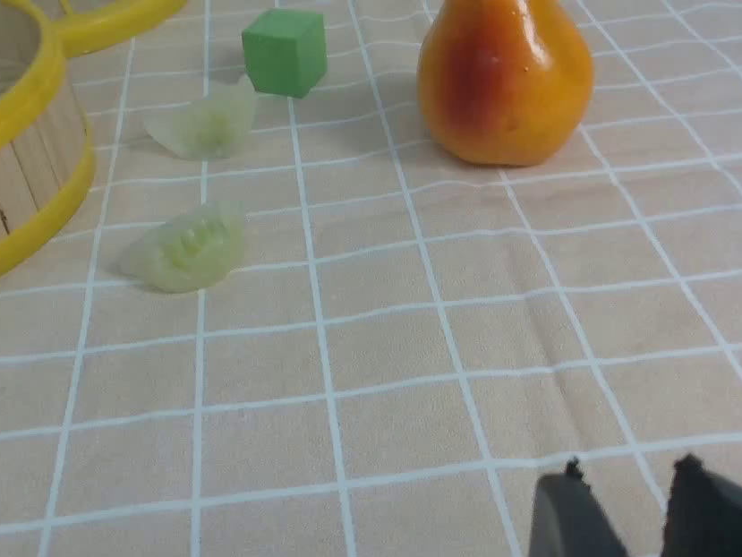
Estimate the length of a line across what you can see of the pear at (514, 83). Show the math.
Real span ≈ 7.9 cm
Edge pixels: (417, 83), (593, 83)
Span in pixels = 593 - 417 = 176 px
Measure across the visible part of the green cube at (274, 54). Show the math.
Real span ≈ 4.9 cm
Edge pixels: (243, 54), (327, 54)
Span in pixels = 327 - 243 = 84 px
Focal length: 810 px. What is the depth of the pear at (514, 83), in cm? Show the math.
Distance from the camera = focal length · real span / span in pixels = 810 · 7.9 / 176 = 36.4 cm
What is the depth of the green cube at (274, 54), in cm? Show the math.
Distance from the camera = focal length · real span / span in pixels = 810 · 4.9 / 84 = 47.3 cm
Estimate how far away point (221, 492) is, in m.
0.273
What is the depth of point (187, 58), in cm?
52.2
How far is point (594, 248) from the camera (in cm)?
34.8
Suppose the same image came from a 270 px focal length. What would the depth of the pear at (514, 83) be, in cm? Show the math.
Distance from the camera = focal length · real span / span in pixels = 270 · 7.9 / 176 = 12.1 cm
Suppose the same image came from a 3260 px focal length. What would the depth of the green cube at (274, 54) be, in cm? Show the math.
Distance from the camera = focal length · real span / span in pixels = 3260 · 4.9 / 84 = 190.2 cm
